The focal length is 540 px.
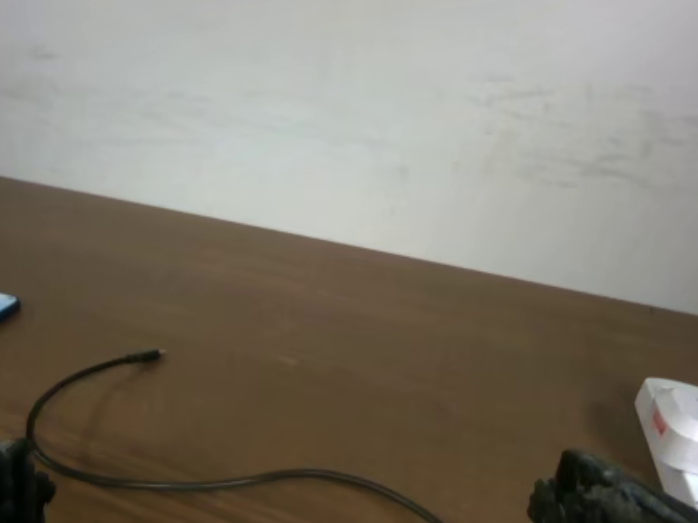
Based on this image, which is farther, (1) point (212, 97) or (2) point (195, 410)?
(1) point (212, 97)

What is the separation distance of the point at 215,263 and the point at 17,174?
38.0 cm

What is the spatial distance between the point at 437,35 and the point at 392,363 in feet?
1.071

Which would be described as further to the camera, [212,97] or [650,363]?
[212,97]

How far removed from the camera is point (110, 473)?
0.302 metres

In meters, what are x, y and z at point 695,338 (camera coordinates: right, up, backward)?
(0.333, -0.075, -0.551)

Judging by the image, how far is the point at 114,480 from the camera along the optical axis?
0.296 meters

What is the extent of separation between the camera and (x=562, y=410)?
1.375ft

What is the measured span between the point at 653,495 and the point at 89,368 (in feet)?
1.273

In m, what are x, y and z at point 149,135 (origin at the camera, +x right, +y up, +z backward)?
(-0.249, 0.156, -0.654)

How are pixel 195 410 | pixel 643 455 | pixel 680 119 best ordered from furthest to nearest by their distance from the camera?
1. pixel 680 119
2. pixel 643 455
3. pixel 195 410

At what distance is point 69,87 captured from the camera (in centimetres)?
65.2

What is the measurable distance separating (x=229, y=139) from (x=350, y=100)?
0.503 ft

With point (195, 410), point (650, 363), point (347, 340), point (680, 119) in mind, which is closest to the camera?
point (195, 410)

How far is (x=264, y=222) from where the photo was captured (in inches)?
26.26

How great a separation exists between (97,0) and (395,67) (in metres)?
0.354

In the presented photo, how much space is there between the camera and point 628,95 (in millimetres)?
534

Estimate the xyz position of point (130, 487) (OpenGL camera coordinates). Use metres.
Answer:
(-0.125, -0.129, -0.295)

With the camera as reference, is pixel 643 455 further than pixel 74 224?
No

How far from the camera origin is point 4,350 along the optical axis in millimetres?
387

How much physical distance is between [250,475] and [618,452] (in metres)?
0.253

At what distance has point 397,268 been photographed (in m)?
0.612

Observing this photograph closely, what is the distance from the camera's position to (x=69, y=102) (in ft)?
2.163
